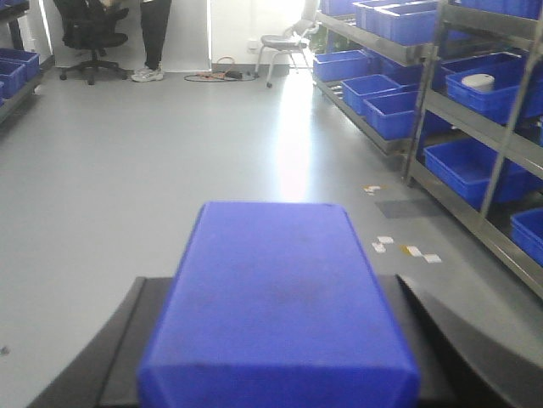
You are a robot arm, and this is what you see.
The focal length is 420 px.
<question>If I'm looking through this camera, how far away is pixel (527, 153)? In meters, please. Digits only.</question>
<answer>1.52</answer>
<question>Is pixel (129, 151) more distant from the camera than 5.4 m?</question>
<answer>no</answer>
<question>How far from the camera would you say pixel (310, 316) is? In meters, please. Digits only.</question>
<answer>0.07</answer>
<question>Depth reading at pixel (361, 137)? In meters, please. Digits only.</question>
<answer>3.00</answer>
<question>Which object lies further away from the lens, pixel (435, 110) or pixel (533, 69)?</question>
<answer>pixel (435, 110)</answer>
